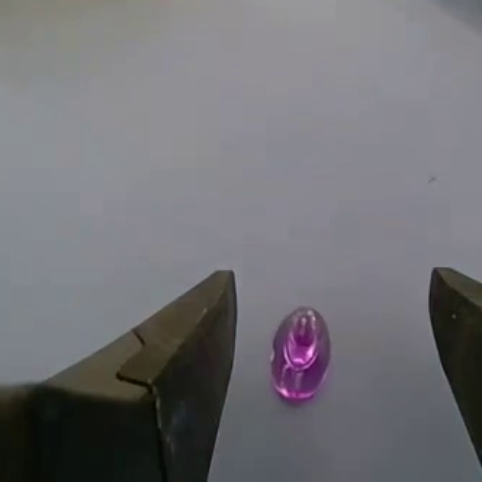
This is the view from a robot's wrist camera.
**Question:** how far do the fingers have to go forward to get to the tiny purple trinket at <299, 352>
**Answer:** Roughly 6 mm ahead of the tips.

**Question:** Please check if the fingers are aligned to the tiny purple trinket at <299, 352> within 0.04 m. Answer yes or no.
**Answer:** Yes.

